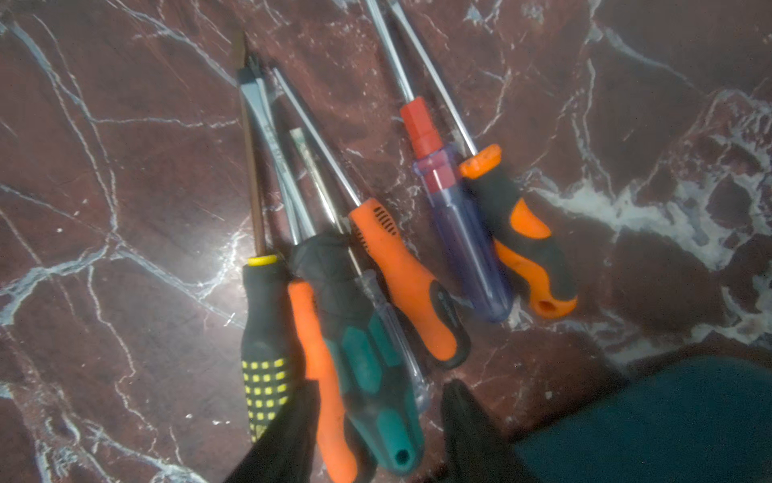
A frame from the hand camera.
1. The orange handle seen at <422, 299> length?
0.081 m
2. Any idea how wide the orange handle seen at <422, 299> is?
0.021 m
3. Based on this photo, what's the distance between the orange-handled screwdriver seen at <529, 252> and the orange handle seen at <422, 299>?
0.050 m
4. Estimate depth: the orange handle seen at <422, 299>.
0.119 m
